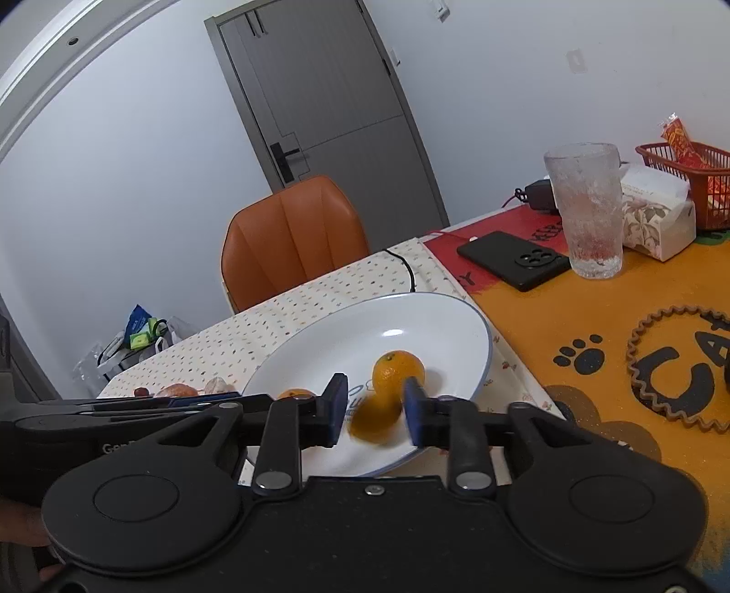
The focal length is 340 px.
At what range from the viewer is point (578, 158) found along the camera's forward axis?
0.792 feet

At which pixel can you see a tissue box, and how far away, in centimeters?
(657, 219), 24.6 centimeters

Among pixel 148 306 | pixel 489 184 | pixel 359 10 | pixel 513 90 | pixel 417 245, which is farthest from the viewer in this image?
pixel 148 306

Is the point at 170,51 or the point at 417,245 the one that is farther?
the point at 170,51

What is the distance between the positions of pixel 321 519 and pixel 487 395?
199 mm

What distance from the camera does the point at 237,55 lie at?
143.3cm

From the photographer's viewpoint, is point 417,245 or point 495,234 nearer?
point 495,234

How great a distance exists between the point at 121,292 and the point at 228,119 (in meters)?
1.319

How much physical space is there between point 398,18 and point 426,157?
2.755 feet

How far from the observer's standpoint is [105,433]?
0.088 metres

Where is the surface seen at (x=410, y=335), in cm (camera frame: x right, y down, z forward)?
(3.2, 3.1, 30.4)

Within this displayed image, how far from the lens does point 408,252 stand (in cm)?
53.9

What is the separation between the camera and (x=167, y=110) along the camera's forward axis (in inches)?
58.27

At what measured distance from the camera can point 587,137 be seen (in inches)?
24.09

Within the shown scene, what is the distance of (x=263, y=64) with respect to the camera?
4.881ft

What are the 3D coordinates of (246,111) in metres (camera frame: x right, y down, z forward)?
(-0.714, -1.047, 1.579)

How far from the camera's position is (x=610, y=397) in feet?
0.582

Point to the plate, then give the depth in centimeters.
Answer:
(456, 319), 26.9 centimeters

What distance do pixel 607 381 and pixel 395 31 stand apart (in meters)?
1.766

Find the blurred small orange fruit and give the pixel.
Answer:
[374, 420]
